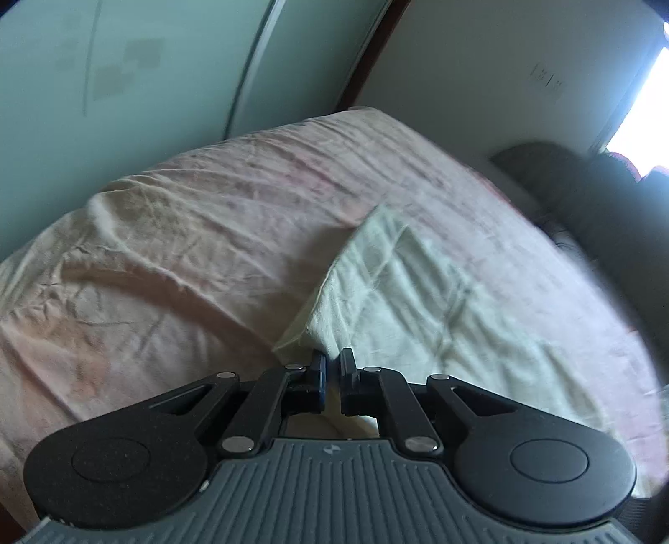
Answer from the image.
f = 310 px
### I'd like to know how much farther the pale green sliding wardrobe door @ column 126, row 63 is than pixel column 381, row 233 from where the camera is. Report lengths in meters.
It's 0.113 m farther away.

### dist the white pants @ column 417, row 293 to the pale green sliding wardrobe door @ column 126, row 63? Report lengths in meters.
0.584 m

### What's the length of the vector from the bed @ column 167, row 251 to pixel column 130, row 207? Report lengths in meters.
About 0.050 m, straight-line.

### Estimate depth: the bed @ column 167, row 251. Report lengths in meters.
0.173 m or so.

